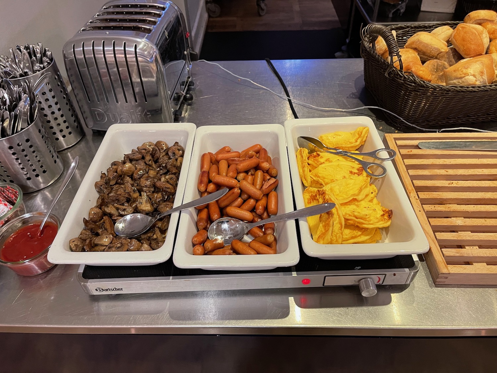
Calculate the distance from the white rectangular serving dish near column 89, row 194 to the black heating mat near column 299, row 267. No need to be exact.
Answer: Roughly 352 mm.
Of the serving spoon near column 242, row 227 and the spot at column 439, row 48, which lies nearer to the camera?
Answer: The serving spoon near column 242, row 227.
Roughly how much farther back than the black heating mat near column 299, row 267 is the metal tongs near column 349, row 155? No need to be exact.
Answer: Roughly 113 mm.
The spot at column 431, row 108 and the white rectangular serving dish near column 89, row 194: which of them is farther from the lens?
Answer: The spot at column 431, row 108.
